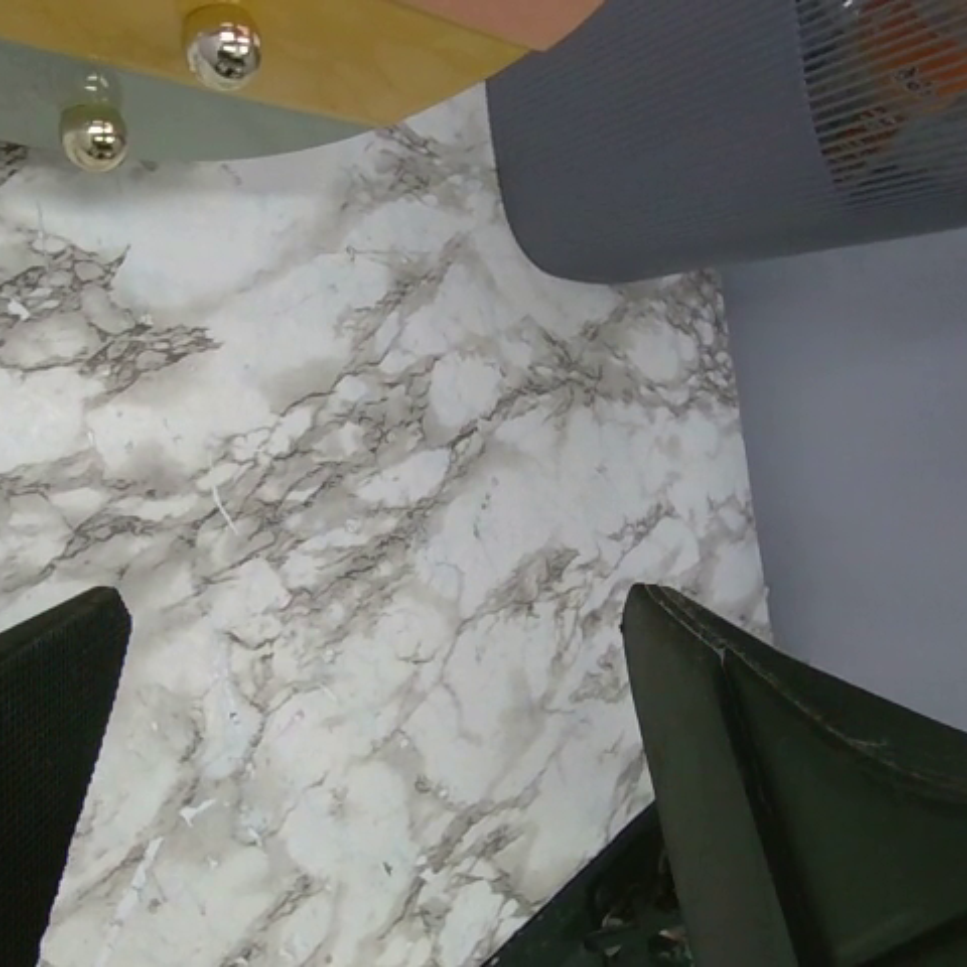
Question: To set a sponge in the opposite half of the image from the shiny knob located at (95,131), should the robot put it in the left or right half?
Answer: Right

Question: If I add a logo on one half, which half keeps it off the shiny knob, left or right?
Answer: Right

